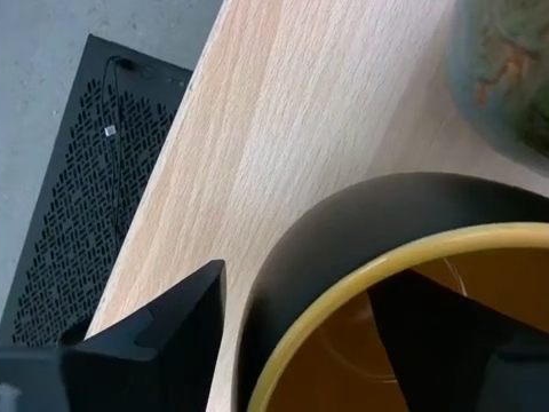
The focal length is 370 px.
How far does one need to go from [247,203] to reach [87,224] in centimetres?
59.9

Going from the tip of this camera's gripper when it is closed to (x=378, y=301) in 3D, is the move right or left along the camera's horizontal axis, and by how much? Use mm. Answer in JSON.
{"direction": "right", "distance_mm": 21}

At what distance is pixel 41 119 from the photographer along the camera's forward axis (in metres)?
1.247

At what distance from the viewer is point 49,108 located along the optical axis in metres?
1.240

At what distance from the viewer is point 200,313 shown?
0.077 meters

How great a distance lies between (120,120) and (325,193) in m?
0.579

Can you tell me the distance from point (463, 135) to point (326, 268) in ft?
0.343

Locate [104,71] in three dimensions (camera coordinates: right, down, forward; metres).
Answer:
(-0.297, -0.235, 0.635)

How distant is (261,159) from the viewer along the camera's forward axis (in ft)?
0.523

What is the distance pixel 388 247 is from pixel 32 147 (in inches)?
58.58

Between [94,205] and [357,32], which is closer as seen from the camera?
[357,32]

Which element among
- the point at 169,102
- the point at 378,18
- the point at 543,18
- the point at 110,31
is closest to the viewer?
the point at 543,18

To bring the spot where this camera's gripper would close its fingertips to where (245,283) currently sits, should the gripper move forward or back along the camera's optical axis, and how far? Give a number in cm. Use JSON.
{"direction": "forward", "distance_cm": 5.5}

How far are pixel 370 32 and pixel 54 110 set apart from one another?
1372 mm

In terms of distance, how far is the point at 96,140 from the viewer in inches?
25.39

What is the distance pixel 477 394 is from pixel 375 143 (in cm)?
10.7

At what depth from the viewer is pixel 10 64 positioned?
49.04 inches

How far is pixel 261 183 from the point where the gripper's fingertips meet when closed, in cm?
6.0

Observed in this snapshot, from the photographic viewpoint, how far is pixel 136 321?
0.067 meters

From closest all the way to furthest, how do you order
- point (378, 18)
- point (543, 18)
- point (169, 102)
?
1. point (543, 18)
2. point (378, 18)
3. point (169, 102)

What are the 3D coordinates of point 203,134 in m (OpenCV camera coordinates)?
(-0.032, -0.032, 0.165)

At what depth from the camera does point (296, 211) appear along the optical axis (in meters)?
0.159

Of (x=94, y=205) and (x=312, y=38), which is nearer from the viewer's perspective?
(x=312, y=38)

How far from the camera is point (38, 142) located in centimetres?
125.3

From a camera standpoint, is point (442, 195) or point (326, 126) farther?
point (326, 126)

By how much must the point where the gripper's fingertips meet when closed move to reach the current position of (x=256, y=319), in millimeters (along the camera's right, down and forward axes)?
(-10, 6, -25)

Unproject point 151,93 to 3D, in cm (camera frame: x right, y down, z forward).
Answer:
(-21.1, -19.3, 62.8)
